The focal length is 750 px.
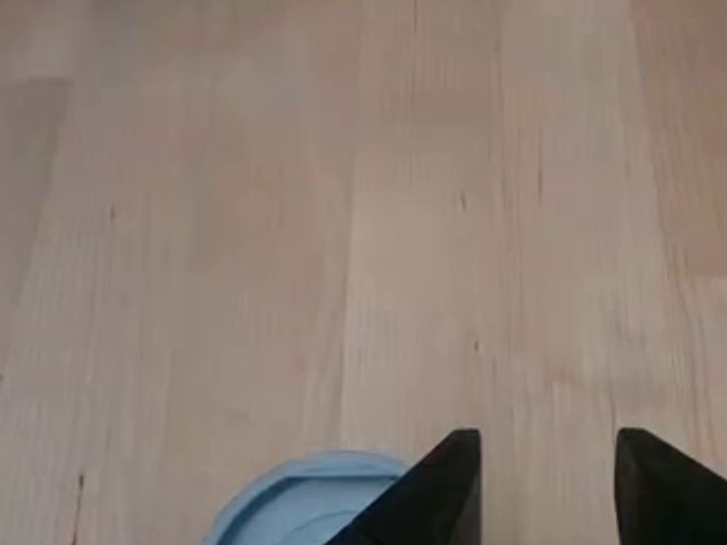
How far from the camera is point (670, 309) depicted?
20.8cm

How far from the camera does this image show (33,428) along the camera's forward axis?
0.691 ft

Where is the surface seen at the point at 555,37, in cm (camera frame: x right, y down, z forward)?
(6.7, -8.1, 25.6)

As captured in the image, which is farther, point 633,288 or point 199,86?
point 199,86

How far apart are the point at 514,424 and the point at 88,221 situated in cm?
14.0

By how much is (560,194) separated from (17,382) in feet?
0.541

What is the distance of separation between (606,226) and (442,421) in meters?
0.079

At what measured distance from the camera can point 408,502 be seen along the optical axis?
0.078m

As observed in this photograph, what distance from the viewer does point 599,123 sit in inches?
9.41

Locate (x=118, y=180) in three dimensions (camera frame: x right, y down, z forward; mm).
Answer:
(-74, -28, 245)

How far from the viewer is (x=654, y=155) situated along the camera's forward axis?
0.232 metres

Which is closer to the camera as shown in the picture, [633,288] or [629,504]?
[629,504]

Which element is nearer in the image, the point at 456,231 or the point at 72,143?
the point at 456,231

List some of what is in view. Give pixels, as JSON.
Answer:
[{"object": "can", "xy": [297, 539]}]

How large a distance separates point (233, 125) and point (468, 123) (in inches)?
2.95

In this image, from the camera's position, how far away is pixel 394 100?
25.0 centimetres

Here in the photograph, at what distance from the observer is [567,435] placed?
19.4 cm

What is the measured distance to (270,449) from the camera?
0.201 metres
